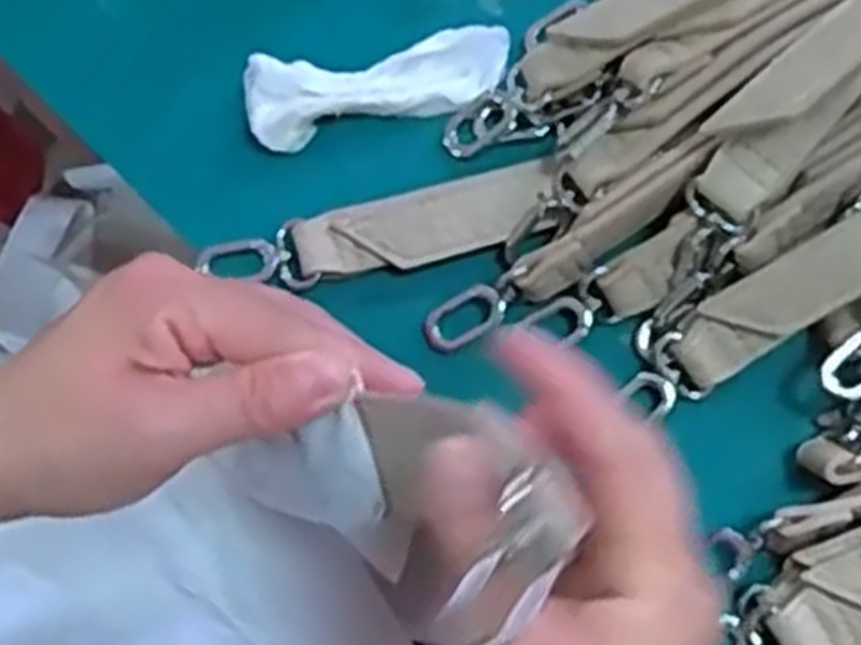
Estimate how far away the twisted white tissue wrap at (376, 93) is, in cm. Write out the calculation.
Edge pixels: (244, 104), (506, 69)
Real span ≈ 9.8 cm
Span in the image = sqrt((506 - 244)^2 + (104 - 69)^2) = 264 px
Focal length ≈ 1120 px
Depth = focal length * real span / span in the image = 1120 * 9.8 / 264 = 41.6 cm
